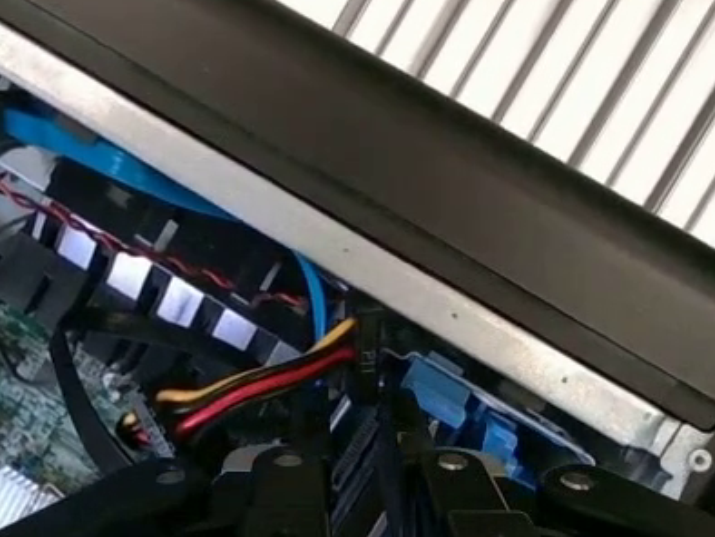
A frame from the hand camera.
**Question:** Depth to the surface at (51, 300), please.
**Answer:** About 24.3 cm.

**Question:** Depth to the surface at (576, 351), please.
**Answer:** About 16.4 cm.

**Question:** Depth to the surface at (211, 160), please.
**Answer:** About 16.1 cm.

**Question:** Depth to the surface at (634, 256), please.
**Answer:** About 16.2 cm.

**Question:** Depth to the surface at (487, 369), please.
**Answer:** About 18.4 cm.

